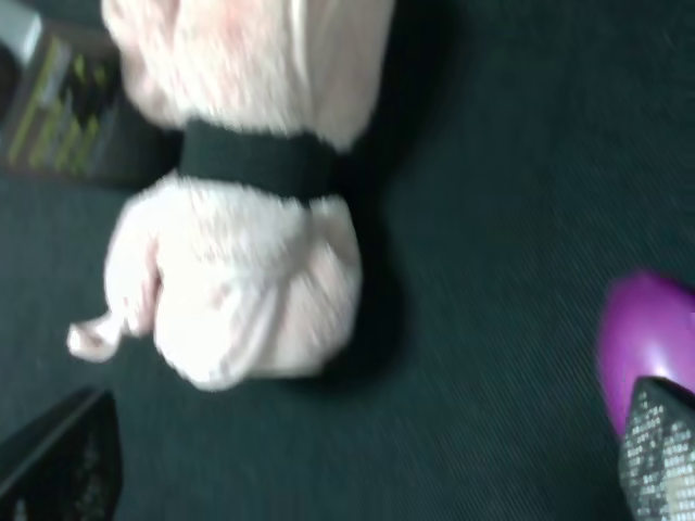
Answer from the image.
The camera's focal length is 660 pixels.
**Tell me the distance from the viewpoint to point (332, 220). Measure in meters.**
0.264

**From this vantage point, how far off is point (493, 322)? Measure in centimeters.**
26.9

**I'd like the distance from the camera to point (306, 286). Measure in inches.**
9.8

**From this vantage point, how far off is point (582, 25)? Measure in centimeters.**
25.5

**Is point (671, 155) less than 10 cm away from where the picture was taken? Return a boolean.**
false

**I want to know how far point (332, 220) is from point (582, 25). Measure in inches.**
4.8

